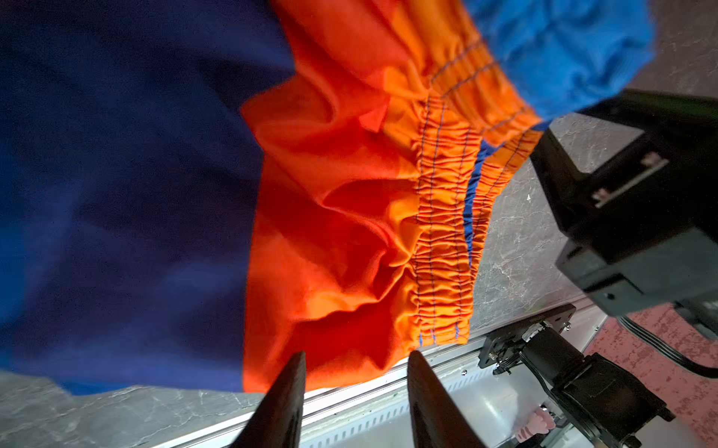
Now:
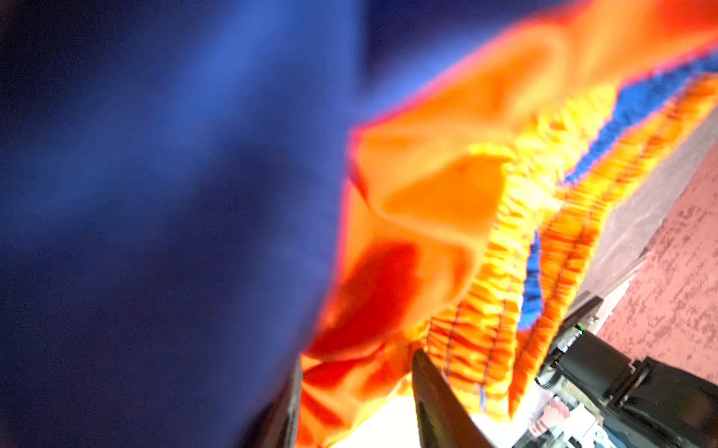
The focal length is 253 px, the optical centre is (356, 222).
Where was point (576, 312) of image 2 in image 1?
[545, 312]
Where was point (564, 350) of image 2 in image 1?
[527, 340]
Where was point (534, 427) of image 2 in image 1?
[519, 433]
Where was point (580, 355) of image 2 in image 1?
[537, 344]
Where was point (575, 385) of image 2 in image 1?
[529, 369]
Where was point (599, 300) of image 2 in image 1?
[571, 307]
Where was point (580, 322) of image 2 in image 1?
[547, 320]
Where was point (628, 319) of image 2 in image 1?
[616, 339]
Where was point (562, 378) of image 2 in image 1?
[524, 366]
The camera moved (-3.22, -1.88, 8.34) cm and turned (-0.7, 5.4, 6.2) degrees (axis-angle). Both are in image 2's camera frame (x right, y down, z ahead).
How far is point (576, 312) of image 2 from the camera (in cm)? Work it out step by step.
Match in image 1: (545, 312)
Lens distortion: small
Without the rotation = (545, 312) rotated by (0.7, -5.4, -6.2) degrees = (517, 285)
Shift in x = 517 − 576 = -59 px
Pixels from centre = 517 − 356 = 161 px
Depth = (focal length × move right − pixels from centre × move ahead) / shift = (253 × (-3.22) − 161 × 8.34) / (-59) = (-814.66 − 1342.74) / (-59) = -2157.4 / (-59) = 36.6 cm
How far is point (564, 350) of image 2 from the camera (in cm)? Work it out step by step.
Match in image 1: (527, 340)
Lens distortion: small, but non-square pixels can throw off triangulation
Depth ≈ 32.7 cm
